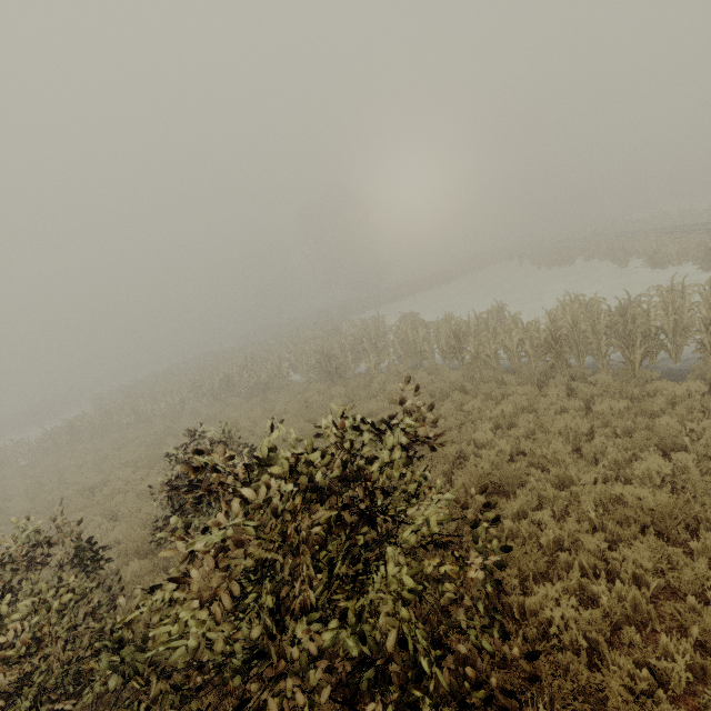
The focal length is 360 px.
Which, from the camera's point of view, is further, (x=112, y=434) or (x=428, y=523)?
(x=112, y=434)

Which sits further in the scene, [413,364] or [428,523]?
[413,364]

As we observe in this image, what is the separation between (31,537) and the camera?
18.5 feet

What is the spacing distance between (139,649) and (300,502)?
9.07ft

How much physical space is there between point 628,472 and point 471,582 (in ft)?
13.2

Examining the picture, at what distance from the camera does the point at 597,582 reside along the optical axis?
468cm

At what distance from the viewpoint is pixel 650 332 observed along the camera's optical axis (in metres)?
9.71

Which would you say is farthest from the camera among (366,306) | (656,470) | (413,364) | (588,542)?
(366,306)

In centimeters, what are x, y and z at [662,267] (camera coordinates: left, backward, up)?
(-1644, -1903, 473)

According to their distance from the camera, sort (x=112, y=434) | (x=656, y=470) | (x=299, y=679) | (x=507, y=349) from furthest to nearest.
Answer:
(x=112, y=434) > (x=507, y=349) > (x=656, y=470) > (x=299, y=679)

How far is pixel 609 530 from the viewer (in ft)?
17.4

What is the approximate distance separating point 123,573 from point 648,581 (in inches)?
368

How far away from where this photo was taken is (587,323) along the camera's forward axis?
10.8 meters

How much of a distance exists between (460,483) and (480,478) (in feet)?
1.35

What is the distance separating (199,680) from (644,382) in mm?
10563

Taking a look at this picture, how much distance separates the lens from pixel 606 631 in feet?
13.2

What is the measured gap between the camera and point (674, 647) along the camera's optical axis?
3.69 m

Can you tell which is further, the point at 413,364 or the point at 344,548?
the point at 413,364

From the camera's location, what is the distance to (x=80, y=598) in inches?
183

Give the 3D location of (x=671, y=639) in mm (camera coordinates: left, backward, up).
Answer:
(-3556, -4000, -3194)

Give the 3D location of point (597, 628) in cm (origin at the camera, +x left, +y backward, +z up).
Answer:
(-279, -410, -315)

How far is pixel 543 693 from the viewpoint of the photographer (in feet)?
12.3
